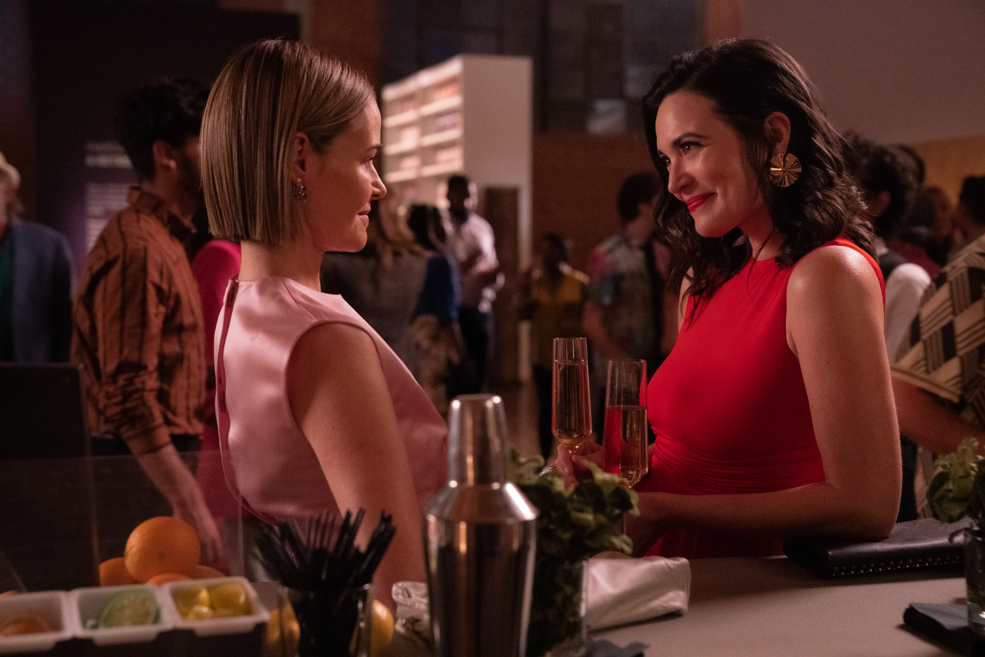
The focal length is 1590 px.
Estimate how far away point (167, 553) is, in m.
1.528
